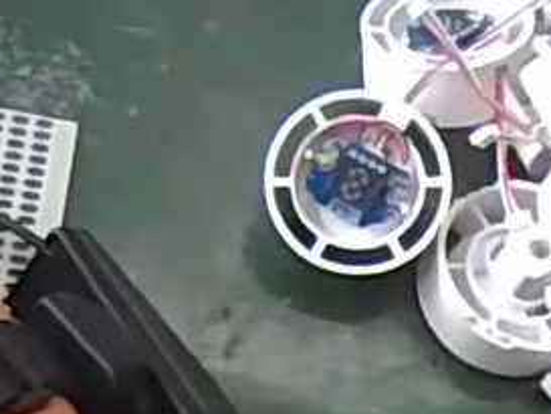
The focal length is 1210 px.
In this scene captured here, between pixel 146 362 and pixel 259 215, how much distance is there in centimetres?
9.3

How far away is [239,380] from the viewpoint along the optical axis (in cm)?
36.0

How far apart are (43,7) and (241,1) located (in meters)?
0.070

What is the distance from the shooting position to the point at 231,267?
14.82 inches

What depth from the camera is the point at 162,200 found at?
0.384 metres

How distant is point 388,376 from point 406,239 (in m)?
0.042

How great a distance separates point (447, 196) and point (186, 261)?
0.267ft

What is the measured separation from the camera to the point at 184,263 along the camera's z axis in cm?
37.4

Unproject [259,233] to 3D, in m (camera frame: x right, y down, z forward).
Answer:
(-0.005, 0.008, 0.386)

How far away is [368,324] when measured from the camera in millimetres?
376

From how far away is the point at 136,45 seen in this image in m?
0.407

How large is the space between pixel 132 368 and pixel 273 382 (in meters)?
0.066

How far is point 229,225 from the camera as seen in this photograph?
1.262 ft

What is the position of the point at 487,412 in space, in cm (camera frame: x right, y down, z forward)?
(6.2, 6.0, 36.9)

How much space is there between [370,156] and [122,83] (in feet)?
0.300

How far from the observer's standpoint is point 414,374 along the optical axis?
37.1cm

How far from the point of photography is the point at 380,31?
39.3cm

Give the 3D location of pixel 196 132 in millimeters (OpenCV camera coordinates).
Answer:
(-26, -25, 402)
